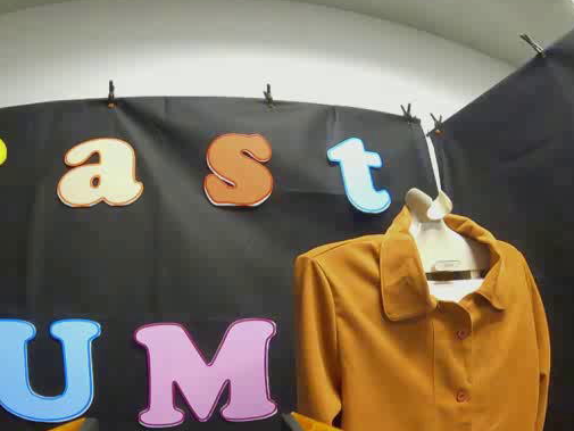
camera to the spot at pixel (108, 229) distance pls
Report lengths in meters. 0.884
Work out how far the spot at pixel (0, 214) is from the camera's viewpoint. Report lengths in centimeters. 79.0
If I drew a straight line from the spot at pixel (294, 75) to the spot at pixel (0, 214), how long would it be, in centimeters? 145.0
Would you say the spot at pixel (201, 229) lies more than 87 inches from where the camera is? No.
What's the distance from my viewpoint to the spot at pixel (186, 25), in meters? 1.698
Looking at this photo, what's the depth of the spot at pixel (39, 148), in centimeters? 89.9
